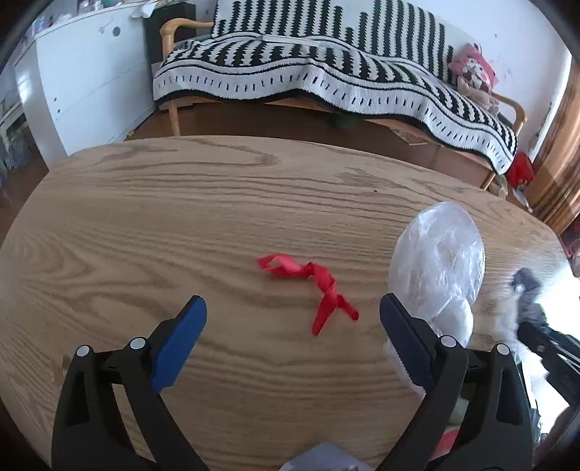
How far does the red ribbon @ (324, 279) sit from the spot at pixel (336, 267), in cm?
2.2 centimeters

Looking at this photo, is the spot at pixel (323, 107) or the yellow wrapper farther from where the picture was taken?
Not in the image

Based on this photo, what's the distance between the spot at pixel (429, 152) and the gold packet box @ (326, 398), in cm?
No gold packet box in this image

